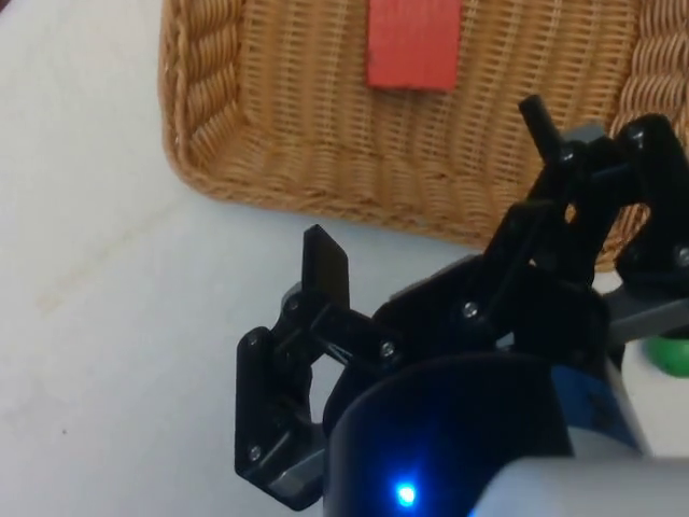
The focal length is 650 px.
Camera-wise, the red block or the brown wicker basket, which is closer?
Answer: From the camera's viewpoint, the closer of the red block and the brown wicker basket is the red block.
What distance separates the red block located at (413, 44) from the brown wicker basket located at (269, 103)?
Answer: As the crow flies, the red block located at (413, 44) to the brown wicker basket located at (269, 103) is 112 mm.
